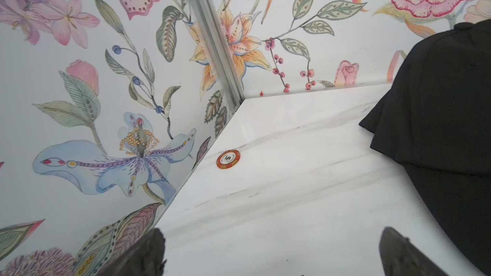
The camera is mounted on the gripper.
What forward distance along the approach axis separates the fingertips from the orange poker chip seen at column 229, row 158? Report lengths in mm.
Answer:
about 223 millimetres
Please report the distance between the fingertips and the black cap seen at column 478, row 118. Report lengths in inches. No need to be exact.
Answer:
about 8 inches
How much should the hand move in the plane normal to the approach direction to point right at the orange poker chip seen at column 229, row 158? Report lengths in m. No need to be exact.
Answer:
left: 0.07 metres, down: 0.13 metres
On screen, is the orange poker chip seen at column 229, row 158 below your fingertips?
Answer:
no
